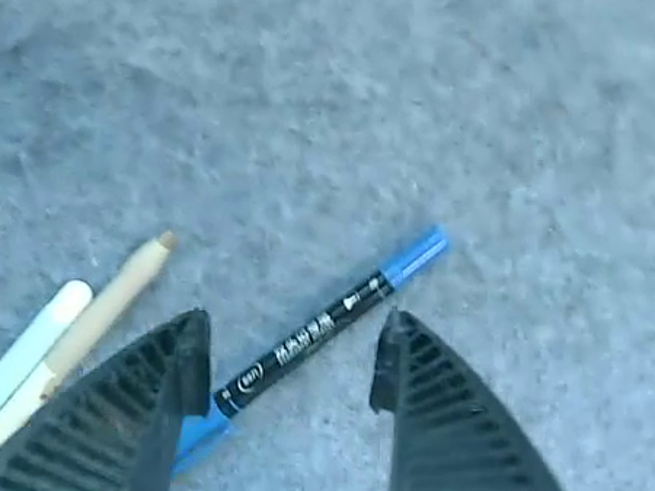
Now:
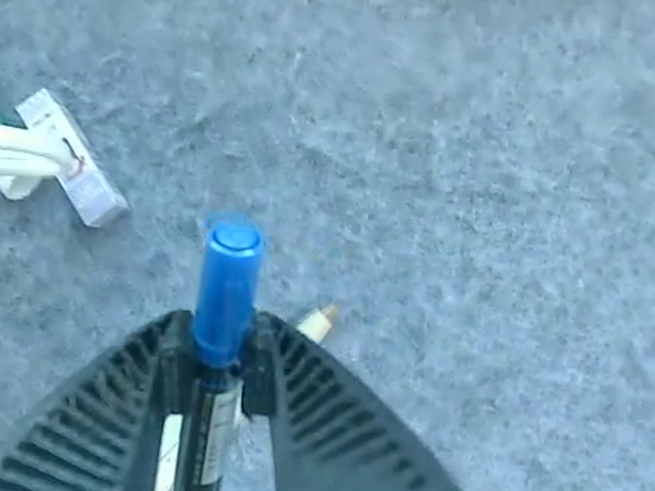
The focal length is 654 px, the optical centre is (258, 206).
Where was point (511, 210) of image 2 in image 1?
[345, 118]
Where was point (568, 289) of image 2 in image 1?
[403, 193]
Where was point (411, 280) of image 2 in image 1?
[248, 198]
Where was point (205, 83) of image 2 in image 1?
[15, 5]
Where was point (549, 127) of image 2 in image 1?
[378, 31]
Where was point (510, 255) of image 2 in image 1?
[345, 164]
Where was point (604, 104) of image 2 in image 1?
[429, 2]
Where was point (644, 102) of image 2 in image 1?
out of view
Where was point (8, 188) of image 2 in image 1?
out of view
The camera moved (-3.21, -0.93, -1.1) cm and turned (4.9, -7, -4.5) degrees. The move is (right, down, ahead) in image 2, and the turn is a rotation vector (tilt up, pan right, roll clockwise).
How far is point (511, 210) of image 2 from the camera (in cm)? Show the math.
Same point in image 1: (345, 118)
Lens distortion: small
Without the rotation = (345, 118) rotated by (-4.9, 7, 4.5) degrees = (432, 183)
Disparity in x = 432 - 511 = -79 px
Pixels from centre = 432 - 258 = 174 px
Depth = (focal length * move right - pixels from centre * move ahead) / disparity = (654 * (-3.21) - 174 * (-1.1)) / (-79) = (-2099.34 - (-191.4)) / (-79) = -1907.94 / (-79) = 24.2 cm
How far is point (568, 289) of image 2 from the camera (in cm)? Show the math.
Same point in image 1: (403, 193)
Lens distortion: small
Without the rotation = (403, 193) rotated by (-4.9, 7, 4.5) degrees = (488, 265)
Disparity in x = 488 - 568 = -80 px
Pixels from centre = 488 - 258 = 230 px
Depth = (focal length * move right - pixels from centre * move ahead) / disparity = (654 * (-3.21) - 230 * (-1.1)) / (-80) = (-2099.34 - (-253)) / (-80) = -1846.34 / (-80) = 23.1 cm
